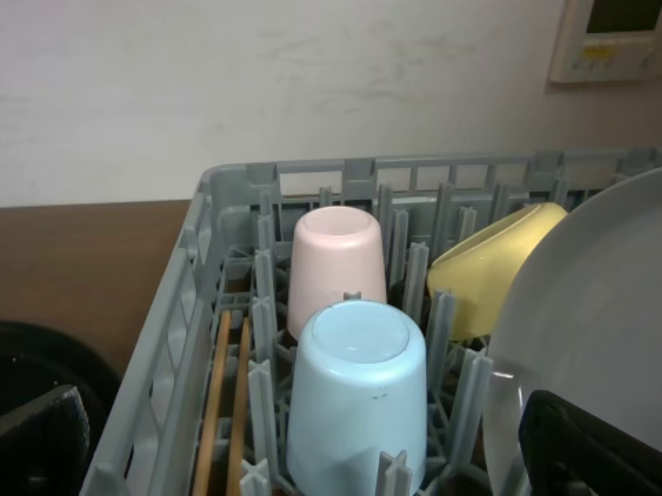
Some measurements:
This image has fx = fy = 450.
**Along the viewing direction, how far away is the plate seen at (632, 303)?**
19.9 centimeters

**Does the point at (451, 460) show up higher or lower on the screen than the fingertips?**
Lower

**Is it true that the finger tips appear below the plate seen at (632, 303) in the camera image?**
Yes

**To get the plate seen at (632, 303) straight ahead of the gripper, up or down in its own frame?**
Down

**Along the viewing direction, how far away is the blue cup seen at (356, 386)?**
19.0 centimeters

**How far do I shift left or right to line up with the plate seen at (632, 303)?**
15.0 centimeters right

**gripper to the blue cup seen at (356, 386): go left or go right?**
Right

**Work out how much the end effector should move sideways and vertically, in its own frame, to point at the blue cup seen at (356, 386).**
2.5 centimeters right, 6.2 centimeters down

